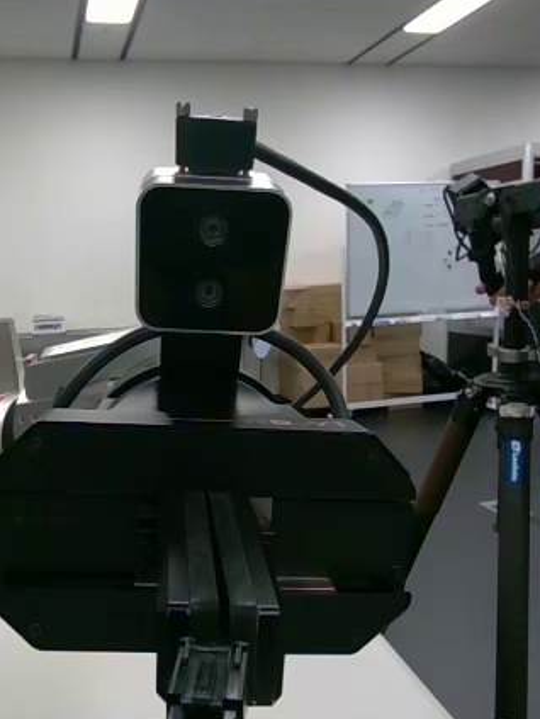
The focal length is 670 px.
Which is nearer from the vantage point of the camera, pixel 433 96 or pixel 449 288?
pixel 449 288

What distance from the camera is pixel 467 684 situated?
6.583 feet

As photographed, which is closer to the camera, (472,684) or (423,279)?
(472,684)

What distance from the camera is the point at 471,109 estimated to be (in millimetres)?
6173

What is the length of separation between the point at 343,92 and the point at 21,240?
2.92 meters

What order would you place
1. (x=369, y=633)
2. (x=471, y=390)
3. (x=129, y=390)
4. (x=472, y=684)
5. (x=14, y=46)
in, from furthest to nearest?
(x=14, y=46), (x=472, y=684), (x=471, y=390), (x=129, y=390), (x=369, y=633)

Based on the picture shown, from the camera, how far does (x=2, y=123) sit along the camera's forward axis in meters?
5.03

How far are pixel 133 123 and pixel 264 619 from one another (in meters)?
5.66

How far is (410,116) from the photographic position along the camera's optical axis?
601.1cm

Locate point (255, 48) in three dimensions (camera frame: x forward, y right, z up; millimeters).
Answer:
(5348, -124, 2370)

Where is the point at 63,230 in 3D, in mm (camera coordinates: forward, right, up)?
(5173, -1606, 1000)

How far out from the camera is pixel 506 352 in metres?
1.02

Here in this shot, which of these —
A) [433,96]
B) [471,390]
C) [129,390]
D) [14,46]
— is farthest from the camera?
[433,96]

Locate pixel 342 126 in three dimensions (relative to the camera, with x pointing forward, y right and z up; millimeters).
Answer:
(5839, 586, 1925)

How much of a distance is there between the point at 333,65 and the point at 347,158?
758 mm

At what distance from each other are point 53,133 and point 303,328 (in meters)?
2.47

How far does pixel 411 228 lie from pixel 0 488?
200.68 inches

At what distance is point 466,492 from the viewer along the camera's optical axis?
3758 mm

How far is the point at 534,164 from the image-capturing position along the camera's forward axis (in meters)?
5.79

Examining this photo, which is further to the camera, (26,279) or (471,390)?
(26,279)

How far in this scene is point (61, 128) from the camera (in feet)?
16.95

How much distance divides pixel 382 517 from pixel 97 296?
529.0cm

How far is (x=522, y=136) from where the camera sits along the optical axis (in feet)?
20.77
